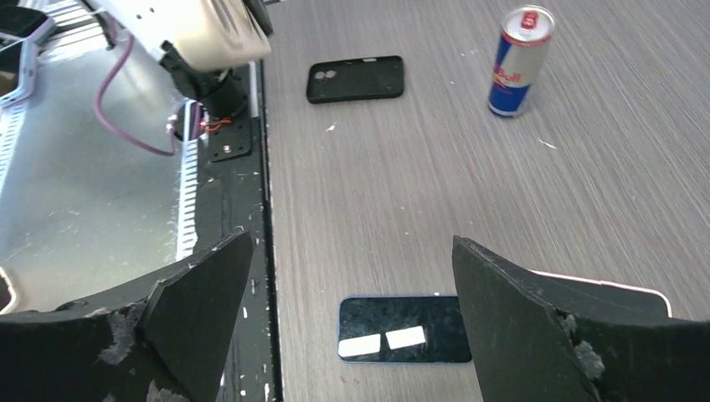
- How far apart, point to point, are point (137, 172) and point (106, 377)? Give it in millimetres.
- I get 593 mm.
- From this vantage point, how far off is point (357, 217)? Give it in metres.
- Around 0.47 m.
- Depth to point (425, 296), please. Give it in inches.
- 16 in, roughly.
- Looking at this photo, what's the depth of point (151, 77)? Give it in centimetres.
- About 66 cm.
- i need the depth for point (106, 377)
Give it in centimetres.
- That's 7 cm.
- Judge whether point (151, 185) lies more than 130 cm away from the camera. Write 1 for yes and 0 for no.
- 0
